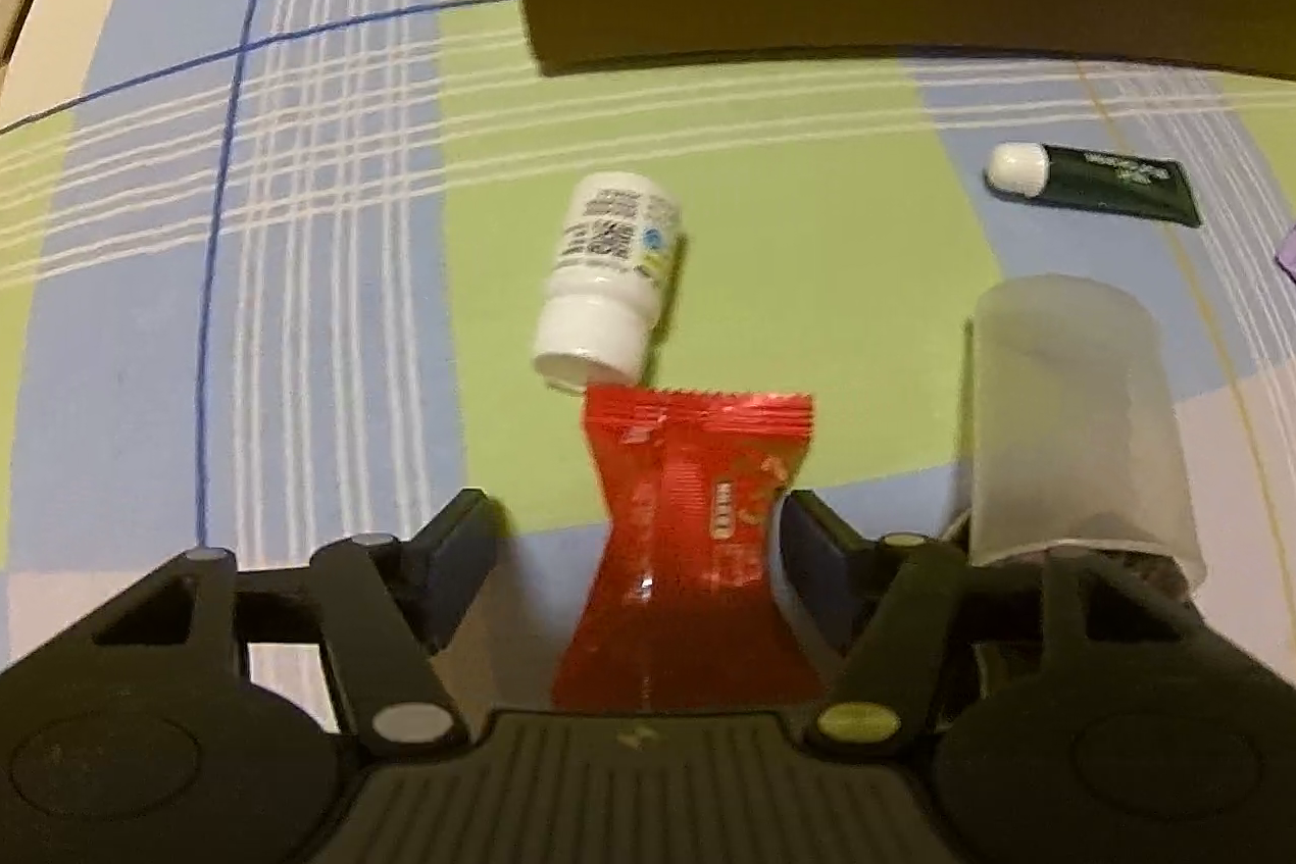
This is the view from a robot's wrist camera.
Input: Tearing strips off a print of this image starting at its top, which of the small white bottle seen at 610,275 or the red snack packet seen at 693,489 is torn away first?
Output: the small white bottle
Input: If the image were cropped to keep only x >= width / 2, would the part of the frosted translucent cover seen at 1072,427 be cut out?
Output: no
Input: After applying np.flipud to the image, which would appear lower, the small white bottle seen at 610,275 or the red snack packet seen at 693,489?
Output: the small white bottle
